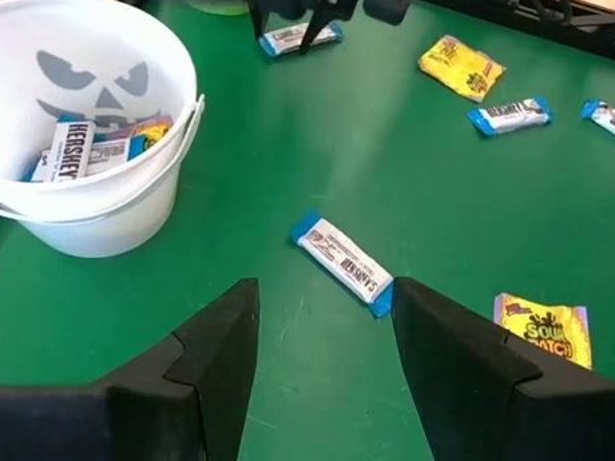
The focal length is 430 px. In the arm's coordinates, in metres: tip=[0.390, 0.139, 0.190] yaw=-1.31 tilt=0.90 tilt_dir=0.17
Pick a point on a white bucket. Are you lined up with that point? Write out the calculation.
White bucket: at (90, 207)
Spot straight below the gripper: (273, 411)
Offset right in the image: about -0.105 m
Offset up in the image: about 0.083 m
Image right, in the arm's axes = (cos(yaw), sin(yaw)) = (cos(-1.31), sin(-1.31)) = (0.258, -0.966)
Image up, in the arm's axes = (-sin(yaw), cos(yaw)) = (0.966, 0.258)
Move = offset right * image right + offset up * image up = -0.105 * (0.258, -0.966) + 0.083 * (0.966, 0.258) = (0.053, 0.123) m
New position = tip + move = (0.390, 0.139) + (0.053, 0.123) = (0.443, 0.262) m
Length of the move = sqrt(0.053^2 + 0.123^2) = 0.134 m
Lined up (within 0.02 m)? 0.134 >= 0.02, so no
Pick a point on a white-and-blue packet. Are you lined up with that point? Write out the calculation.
White-and-blue packet: at (345, 263)
Spot straight below the gripper: (273, 411)
Offset right in the image: about 0.051 m
Offset up in the image: about 0.102 m
Image right, in the arm's axes = (cos(yaw), sin(yaw)) = (cos(-1.31), sin(-1.31)) = (0.258, -0.966)
Image up, in the arm's axes = (-sin(yaw), cos(yaw)) = (0.966, 0.258)
Move = offset right * image right + offset up * image up = 0.051 * (0.258, -0.966) + 0.102 * (0.966, 0.258) = (0.112, -0.023) m
New position = tip + move = (0.390, 0.139) + (0.112, -0.023) = (0.502, 0.116) m
Length of the move = sqrt(0.112^2 + (-0.023)^2) = 0.114 m
Lined up (within 0.02 m)? 0.114 >= 0.02, so no
